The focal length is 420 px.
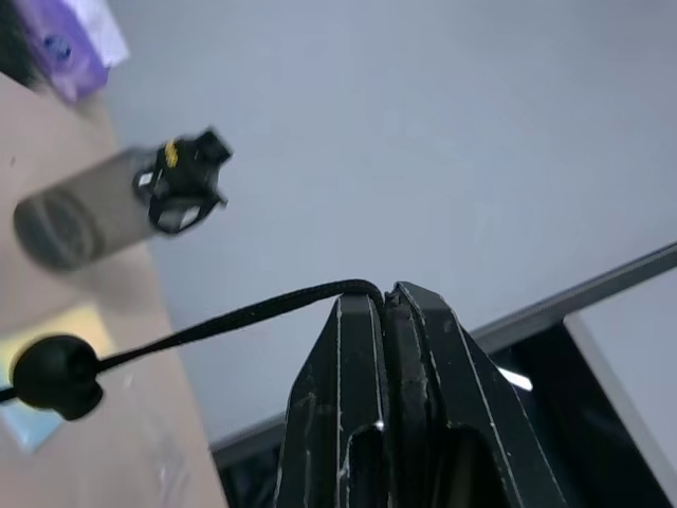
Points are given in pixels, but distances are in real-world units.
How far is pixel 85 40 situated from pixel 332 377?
2.168 feet

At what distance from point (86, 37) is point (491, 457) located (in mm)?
684

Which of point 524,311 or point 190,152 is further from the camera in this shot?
point 524,311

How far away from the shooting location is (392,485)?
0.062 meters

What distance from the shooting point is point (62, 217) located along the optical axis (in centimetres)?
37.7

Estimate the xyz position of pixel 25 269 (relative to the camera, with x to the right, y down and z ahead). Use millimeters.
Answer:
(-275, 15, 370)

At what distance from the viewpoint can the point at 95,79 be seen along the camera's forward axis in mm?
574

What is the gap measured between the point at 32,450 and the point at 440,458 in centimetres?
33.4

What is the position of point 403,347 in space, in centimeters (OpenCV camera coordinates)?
(1.2, 1.6, 7.2)

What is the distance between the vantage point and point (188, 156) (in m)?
0.365

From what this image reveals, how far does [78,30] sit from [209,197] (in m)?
0.367

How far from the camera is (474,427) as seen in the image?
5.7 centimetres

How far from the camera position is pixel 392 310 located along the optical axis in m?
0.082

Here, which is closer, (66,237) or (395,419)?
(395,419)

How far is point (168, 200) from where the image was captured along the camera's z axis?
370 millimetres

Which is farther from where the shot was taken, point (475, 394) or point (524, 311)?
point (524, 311)

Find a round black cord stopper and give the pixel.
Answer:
(55, 375)

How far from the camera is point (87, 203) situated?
37.6cm
